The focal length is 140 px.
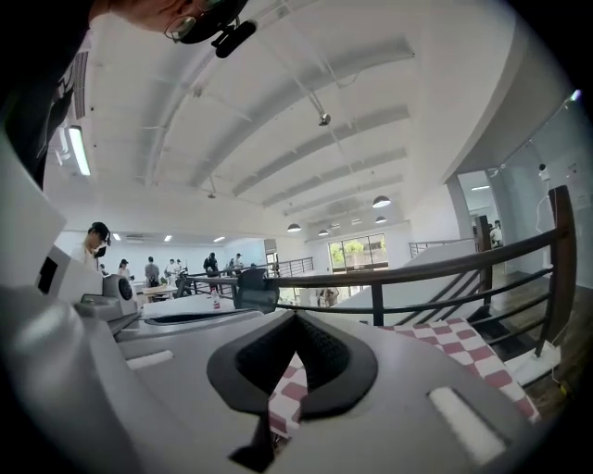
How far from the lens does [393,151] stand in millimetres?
3135

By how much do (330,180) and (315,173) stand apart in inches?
20.71

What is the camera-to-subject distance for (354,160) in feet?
11.680

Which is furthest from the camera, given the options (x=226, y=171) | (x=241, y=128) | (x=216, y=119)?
(x=226, y=171)

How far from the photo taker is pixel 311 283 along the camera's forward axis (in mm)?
897

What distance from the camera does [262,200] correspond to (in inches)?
201.98

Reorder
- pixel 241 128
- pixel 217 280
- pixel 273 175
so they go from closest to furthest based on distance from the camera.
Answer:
pixel 217 280 → pixel 241 128 → pixel 273 175

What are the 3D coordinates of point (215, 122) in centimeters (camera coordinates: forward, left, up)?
(188.1, 147.6, 212.9)

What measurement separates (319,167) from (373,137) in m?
1.680

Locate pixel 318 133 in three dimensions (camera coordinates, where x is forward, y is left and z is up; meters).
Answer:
(2.694, -0.476, 2.396)

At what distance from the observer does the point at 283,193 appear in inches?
194.70

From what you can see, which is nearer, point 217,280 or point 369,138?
point 217,280

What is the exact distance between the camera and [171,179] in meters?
2.827

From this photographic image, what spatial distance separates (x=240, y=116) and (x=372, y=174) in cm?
398.1

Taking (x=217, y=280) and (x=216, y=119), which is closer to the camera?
(x=217, y=280)

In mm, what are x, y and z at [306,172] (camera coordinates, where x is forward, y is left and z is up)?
(4020, -278, 2059)

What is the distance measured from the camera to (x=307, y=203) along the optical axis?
553.6cm

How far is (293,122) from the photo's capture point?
2309 mm

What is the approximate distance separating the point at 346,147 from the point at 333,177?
3.739 feet

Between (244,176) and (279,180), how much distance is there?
1.102m

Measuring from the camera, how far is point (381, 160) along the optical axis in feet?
10.990

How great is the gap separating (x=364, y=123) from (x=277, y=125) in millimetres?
1870

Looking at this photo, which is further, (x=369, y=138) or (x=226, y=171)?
(x=226, y=171)
